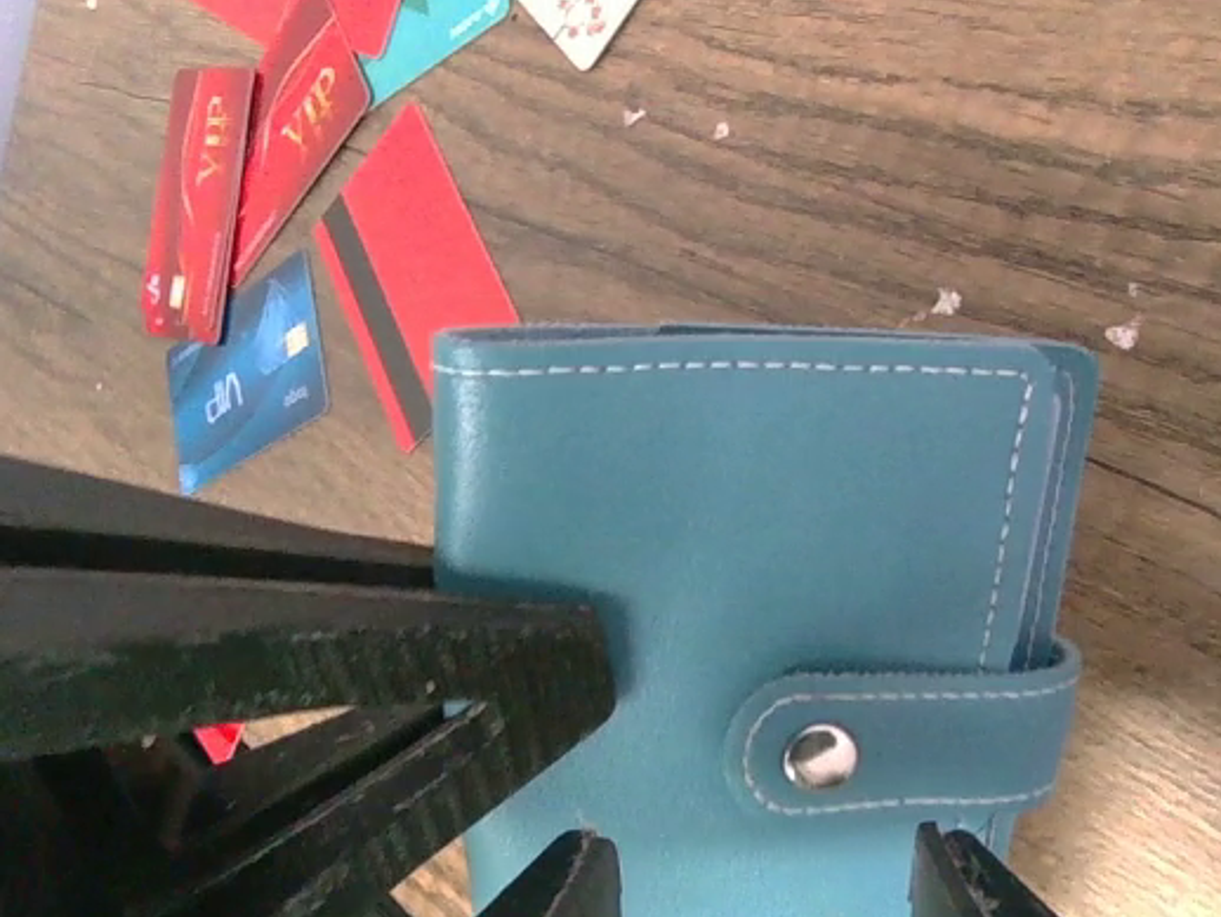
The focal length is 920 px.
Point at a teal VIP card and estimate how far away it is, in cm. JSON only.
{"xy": [420, 41], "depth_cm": 25.4}
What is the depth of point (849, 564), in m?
0.109
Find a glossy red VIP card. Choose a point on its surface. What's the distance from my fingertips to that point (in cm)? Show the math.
Where the fingertips would meet: at (764, 886), depth ≈ 9.5 cm
Glossy red VIP card: at (185, 276), depth ≈ 31.6 cm
Ahead = object depth - fingertip depth = 31.6 - 9.5 = 22.1 cm
Right of the fingertips ≈ -19.7 cm
Down from the fingertips ≈ -13.0 cm
Straight-line distance = √(ahead² + right² + down²) = √(22.1² + (-19.7)² + (-13.0)²) = 32.3 cm
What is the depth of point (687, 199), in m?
0.205
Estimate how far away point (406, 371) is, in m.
0.254
